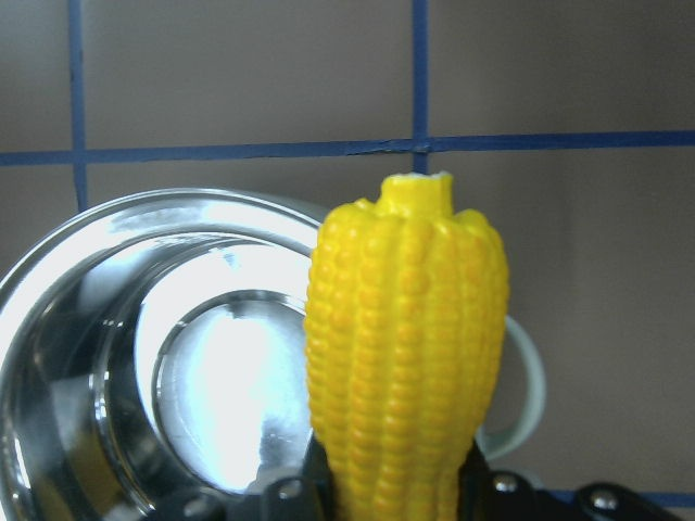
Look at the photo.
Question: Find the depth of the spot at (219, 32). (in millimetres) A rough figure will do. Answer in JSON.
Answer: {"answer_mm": 345}

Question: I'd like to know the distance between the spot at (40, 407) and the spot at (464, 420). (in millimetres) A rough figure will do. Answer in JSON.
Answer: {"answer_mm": 233}

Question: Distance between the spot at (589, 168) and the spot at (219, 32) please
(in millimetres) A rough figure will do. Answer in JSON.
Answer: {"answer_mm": 263}

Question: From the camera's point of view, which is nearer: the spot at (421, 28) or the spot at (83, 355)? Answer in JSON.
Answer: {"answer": "spot at (83, 355)"}

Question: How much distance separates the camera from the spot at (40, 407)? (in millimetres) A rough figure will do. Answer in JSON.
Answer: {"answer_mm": 259}

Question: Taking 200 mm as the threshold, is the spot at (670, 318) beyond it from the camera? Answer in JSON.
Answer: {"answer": true}

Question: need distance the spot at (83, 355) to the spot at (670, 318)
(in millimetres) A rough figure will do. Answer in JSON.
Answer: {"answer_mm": 359}

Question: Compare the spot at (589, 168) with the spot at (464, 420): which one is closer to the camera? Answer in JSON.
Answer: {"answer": "spot at (464, 420)"}

